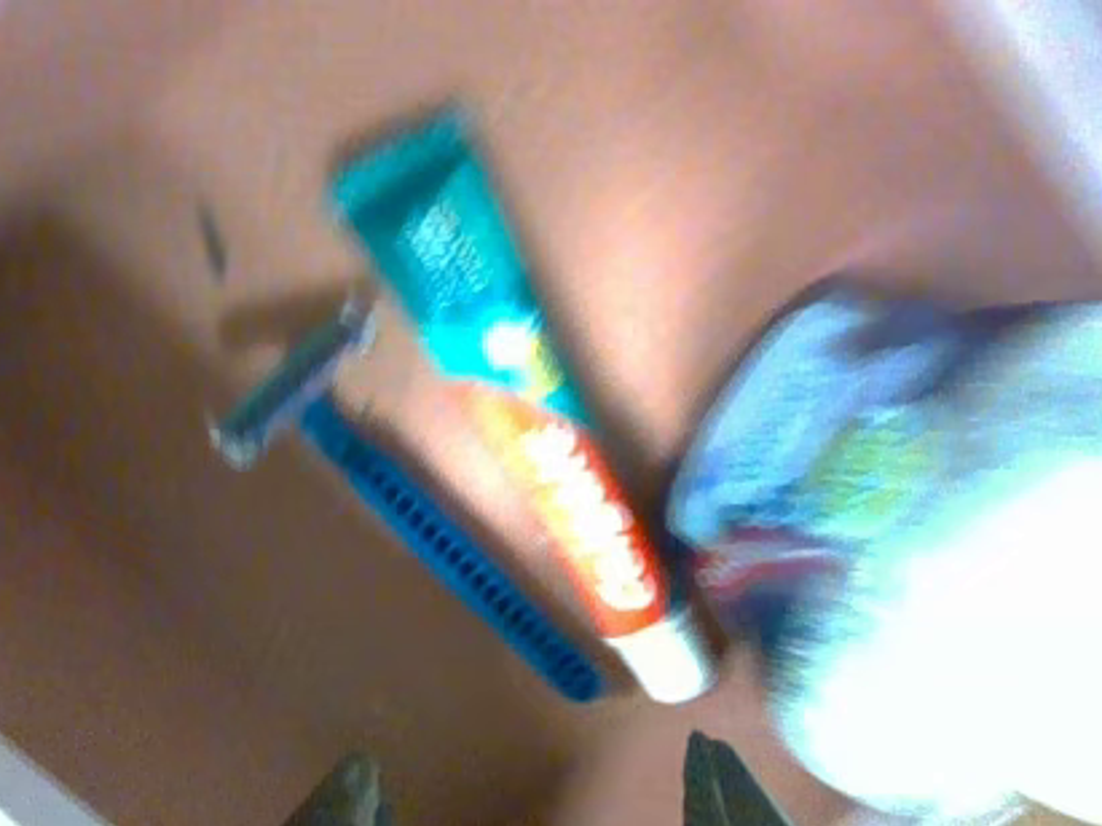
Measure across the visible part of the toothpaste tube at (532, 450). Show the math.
True size ≈ 14.2 cm
Endpoints: (389, 140), (636, 676)
Size in the image = √((636 − 389)² + (676 − 140)²) = 590 px
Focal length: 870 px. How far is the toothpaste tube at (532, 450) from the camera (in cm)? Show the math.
Depth = focal length × true size / size in the image = 870 × 14.2 / 590 = 20.9 cm
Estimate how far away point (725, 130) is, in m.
0.200
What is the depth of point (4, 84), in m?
0.139
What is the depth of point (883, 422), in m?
0.134
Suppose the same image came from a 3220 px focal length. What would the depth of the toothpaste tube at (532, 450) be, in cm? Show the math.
Depth = focal length × true size / size in the image = 3220 × 14.2 / 590 = 77.5 cm
